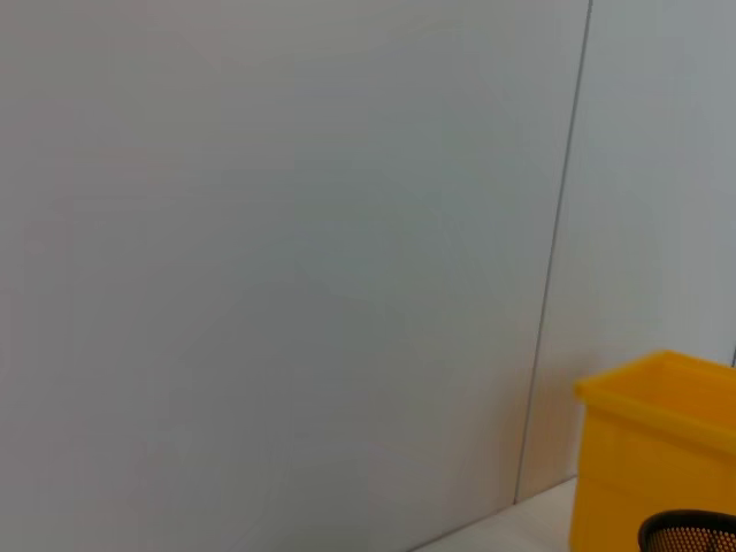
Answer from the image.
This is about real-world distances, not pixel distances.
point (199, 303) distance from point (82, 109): 9.4 cm
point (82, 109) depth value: 26.3 cm
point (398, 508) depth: 44.0 cm
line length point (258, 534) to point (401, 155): 21.3 cm
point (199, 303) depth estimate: 31.2 cm
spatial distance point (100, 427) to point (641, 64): 44.4 cm
